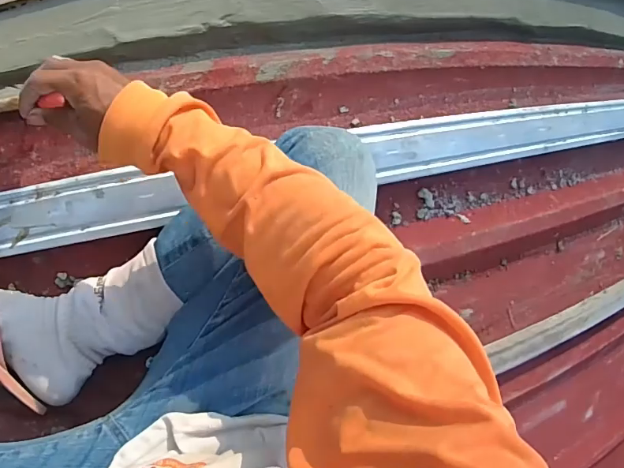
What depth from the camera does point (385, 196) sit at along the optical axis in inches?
26.19

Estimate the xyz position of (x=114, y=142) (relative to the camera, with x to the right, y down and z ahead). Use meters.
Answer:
(-0.145, -0.069, 0.336)

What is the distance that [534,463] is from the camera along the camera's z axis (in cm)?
19.9

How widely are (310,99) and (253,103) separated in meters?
0.078

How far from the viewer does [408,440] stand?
0.232 meters

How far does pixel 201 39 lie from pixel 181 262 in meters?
0.282

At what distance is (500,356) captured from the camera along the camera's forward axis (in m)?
0.699

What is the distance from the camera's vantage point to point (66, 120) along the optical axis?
341 mm

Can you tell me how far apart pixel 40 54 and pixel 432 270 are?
0.590 metres

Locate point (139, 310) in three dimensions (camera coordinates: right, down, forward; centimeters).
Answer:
(-17.1, 7.8, 46.0)

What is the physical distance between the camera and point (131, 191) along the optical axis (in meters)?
0.499

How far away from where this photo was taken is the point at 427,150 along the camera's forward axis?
63.5 cm

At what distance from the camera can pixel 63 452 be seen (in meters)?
0.334

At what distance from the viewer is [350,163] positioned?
0.465 metres

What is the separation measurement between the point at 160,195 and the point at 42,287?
0.186 meters

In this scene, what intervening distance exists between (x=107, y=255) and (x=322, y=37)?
40.0cm

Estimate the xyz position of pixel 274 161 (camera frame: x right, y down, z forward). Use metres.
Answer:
(-0.026, -0.051, 0.341)

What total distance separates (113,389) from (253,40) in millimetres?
473
